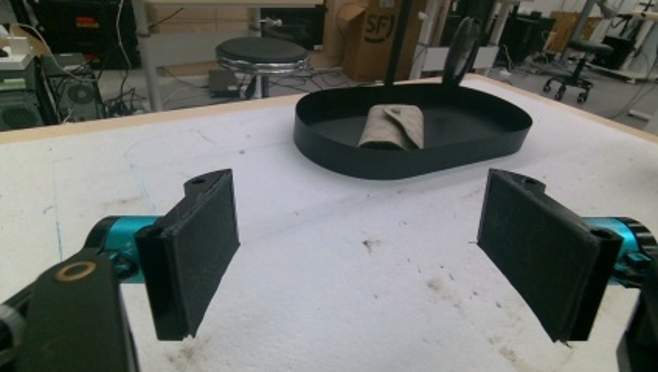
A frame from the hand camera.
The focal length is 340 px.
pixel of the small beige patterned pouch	(393, 126)
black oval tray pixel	(497, 143)
